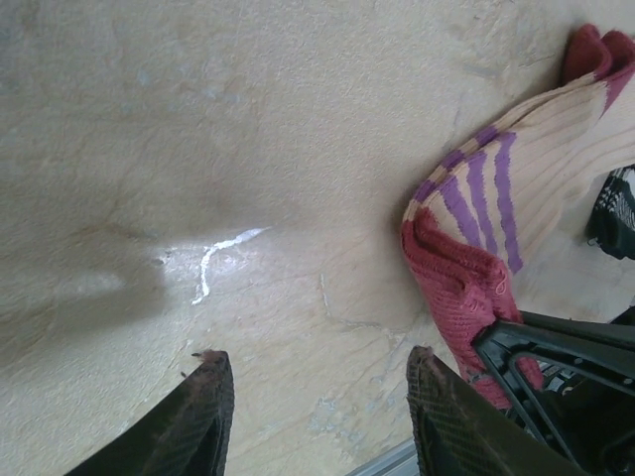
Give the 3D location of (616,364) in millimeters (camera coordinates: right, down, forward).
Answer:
(105, 45, 133)

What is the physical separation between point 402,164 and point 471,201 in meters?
0.04

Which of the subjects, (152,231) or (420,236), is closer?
(152,231)

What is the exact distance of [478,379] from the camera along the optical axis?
15.4cm

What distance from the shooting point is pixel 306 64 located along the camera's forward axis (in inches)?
4.30

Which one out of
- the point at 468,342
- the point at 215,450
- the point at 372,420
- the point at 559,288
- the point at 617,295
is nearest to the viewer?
the point at 215,450

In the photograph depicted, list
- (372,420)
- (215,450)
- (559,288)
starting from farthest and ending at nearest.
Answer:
(559,288), (372,420), (215,450)

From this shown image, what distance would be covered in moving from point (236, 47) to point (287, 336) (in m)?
0.10

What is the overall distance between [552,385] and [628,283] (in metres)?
0.45

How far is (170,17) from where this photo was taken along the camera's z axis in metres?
0.09

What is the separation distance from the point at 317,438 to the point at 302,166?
13.1 centimetres

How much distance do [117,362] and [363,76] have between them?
0.368 feet

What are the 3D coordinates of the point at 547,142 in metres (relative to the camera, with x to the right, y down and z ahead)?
(0.114, -0.046, 0.187)

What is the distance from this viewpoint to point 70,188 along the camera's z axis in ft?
0.28

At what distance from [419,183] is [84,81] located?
0.12m

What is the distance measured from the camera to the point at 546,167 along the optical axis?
0.20 meters

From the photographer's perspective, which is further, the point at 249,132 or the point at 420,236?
the point at 420,236

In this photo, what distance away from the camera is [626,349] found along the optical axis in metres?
0.14

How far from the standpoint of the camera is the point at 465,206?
0.17 m

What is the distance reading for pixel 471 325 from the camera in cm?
14.5

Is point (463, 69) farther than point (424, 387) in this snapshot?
Yes

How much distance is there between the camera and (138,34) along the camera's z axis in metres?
0.08

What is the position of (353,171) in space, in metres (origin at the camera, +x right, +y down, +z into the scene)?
(0.014, -0.022, 0.134)
